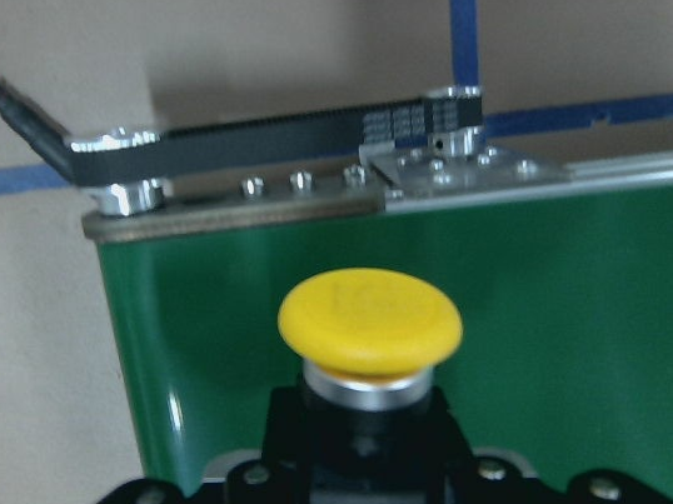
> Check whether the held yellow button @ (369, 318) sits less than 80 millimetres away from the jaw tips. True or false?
True.
